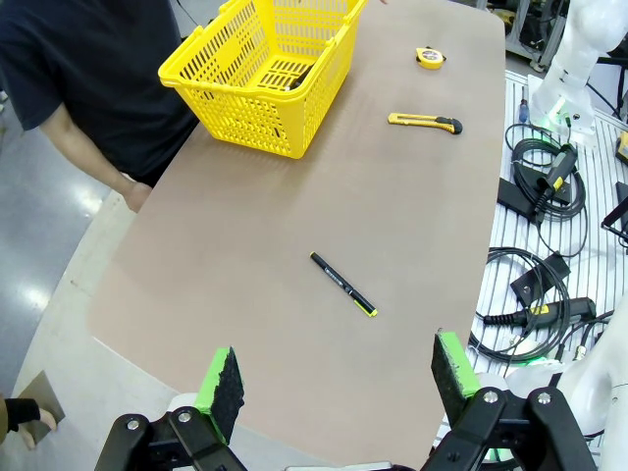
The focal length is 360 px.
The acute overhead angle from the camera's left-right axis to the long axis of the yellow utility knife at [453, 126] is 13 deg.
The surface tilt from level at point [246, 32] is 84 deg.
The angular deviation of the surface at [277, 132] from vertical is 9 deg.
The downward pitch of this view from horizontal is 64 deg.
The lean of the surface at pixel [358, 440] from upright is 90 deg.
